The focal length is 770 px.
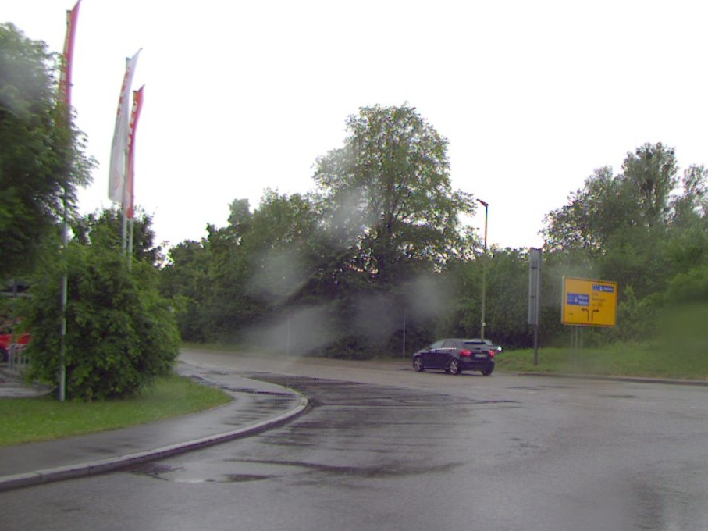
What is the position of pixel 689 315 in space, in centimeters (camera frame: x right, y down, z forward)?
(1649, 237, 3696)

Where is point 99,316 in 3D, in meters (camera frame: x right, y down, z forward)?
(-4.79, 0.94, 14.73)

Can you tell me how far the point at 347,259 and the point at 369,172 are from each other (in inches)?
218

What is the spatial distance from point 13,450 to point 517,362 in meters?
28.5

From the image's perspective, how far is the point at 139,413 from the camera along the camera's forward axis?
38.5ft

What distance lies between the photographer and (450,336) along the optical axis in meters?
73.4

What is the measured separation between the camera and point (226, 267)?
205 feet

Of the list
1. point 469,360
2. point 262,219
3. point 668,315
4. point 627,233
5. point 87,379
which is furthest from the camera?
point 262,219

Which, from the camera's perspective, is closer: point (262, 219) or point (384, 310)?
point (384, 310)

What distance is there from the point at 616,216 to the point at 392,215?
22.9 metres

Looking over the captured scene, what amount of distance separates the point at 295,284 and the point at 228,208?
56.6 ft

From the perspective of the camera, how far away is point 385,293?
154 feet

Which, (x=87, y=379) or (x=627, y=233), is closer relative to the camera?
(x=87, y=379)

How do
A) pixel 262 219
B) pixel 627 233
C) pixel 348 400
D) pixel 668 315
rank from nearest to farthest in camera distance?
pixel 668 315 → pixel 348 400 → pixel 627 233 → pixel 262 219

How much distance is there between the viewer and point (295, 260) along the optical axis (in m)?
49.1

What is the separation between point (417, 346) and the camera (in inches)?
2035

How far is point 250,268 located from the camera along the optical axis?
5760 cm

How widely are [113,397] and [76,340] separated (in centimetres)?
127

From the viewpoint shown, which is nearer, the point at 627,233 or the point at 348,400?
the point at 348,400

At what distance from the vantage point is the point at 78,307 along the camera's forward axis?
14411 millimetres

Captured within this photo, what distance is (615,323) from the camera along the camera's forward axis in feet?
122

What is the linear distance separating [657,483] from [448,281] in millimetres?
49399

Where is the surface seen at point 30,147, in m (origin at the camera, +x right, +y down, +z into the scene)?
(-4.96, -1.72, 12.23)
